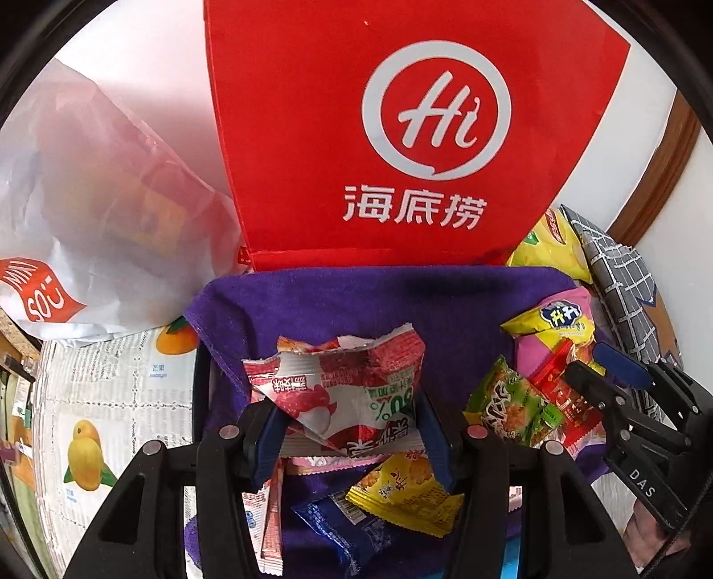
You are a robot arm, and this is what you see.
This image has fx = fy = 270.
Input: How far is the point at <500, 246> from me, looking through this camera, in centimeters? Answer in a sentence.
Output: The point at <500, 246> lies at roughly 19.6cm from the camera.
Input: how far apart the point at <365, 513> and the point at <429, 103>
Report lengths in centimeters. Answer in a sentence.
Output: From the point at <365, 513> to the point at <429, 103> it is 22.0cm.
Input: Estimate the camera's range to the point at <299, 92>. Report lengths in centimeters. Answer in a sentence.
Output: From the lens, the point at <299, 92> is about 9.3cm away.
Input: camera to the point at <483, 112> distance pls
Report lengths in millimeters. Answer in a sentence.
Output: The point at <483, 112> appears at a camera distance of 103mm.
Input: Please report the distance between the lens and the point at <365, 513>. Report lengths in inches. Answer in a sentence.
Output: The point at <365, 513> is at a depth of 4.9in.
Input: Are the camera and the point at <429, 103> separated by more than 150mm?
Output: no
